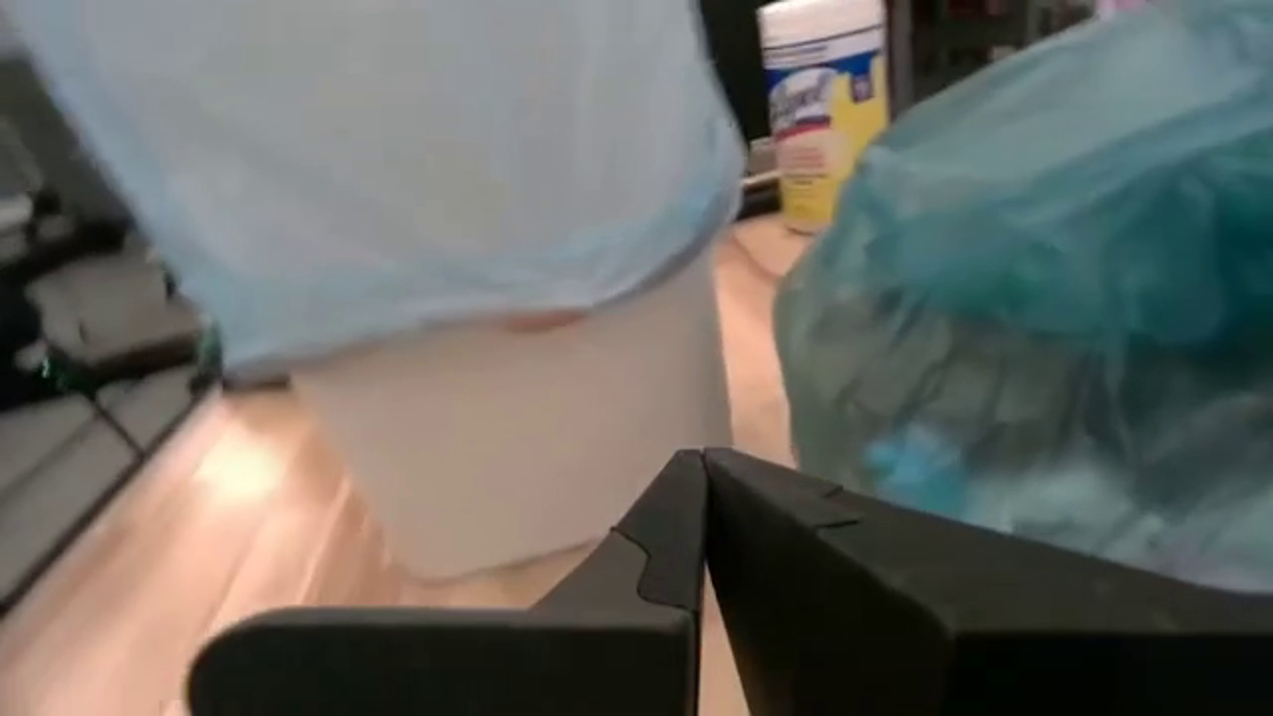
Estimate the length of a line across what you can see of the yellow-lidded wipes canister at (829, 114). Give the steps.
Actual span ~ 10.7 cm
Edge pixels: (770, 118), (887, 111)
Apparent span = sqrt((887 - 770)**2 + (118 - 111)**2) = 117 px
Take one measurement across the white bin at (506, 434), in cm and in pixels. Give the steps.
Actual span ~ 17.3 cm
Edge pixels: (353, 479), (722, 375)
Apparent span = sqrt((722 - 353)**2 + (479 - 375)**2) = 383 px
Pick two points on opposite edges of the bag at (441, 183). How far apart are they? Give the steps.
Actual span ~ 21.5 cm
Edge pixels: (116, 183), (736, 183)
Apparent span = 736 - 116 = 620 px
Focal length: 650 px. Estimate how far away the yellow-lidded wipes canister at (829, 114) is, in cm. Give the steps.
Distance = focal length * actual span / apparent span = 650 * 10.7 / 117 = 59.4 cm
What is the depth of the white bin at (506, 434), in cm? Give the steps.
Distance = focal length * actual span / apparent span = 650 * 17.3 / 383 = 29.4 cm
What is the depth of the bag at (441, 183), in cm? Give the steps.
Distance = focal length * actual span / apparent span = 650 * 21.5 / 620 = 22.5 cm
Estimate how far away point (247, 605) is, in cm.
34.1
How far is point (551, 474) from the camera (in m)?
0.297
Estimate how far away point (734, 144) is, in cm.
26.8
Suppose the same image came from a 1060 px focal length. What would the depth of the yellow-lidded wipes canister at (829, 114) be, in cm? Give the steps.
Distance = focal length * actual span / apparent span = 1060 * 10.7 / 117 = 96.9 cm
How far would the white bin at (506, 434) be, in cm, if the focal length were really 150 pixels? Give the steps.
Distance = focal length * actual span / apparent span = 150 * 17.3 / 383 = 6.8 cm
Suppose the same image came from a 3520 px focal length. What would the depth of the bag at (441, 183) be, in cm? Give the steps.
Distance = focal length * actual span / apparent span = 3520 * 21.5 / 620 = 122.1 cm
